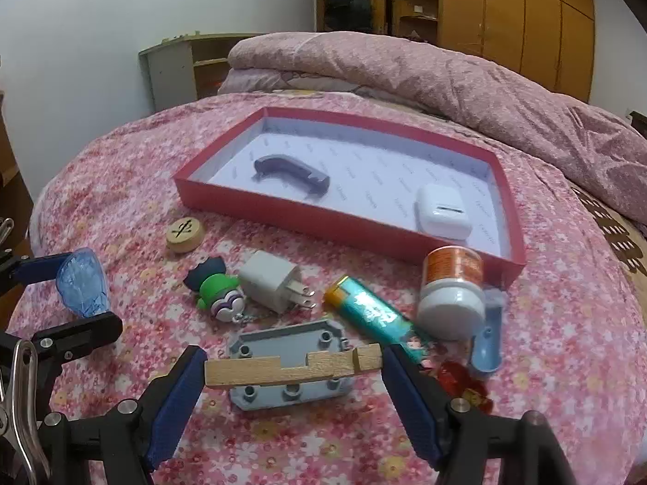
Measured from the white earbud case located at (441, 210), is the white-capped orange bottle up or down in the camera frame? Format: JSON
=> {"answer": "down"}
Against the red box located at (341, 236), is the white-capped orange bottle farther from or nearer to the camera? Reply farther or closer. Format: JSON
=> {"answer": "closer"}
Would the wooden chess disc have to shift to the right or to the left to be centred horizontally in the shot? Format: JSON
=> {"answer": "right"}
